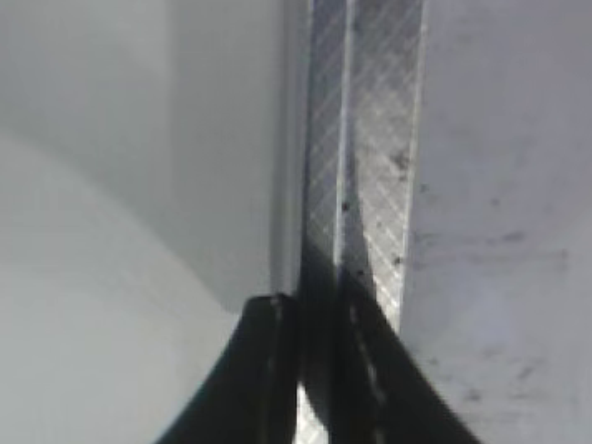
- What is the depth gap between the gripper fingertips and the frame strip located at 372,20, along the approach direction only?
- roughly 0.7cm
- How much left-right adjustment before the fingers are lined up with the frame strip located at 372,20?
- right: 0.8cm
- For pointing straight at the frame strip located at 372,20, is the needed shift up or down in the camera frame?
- up
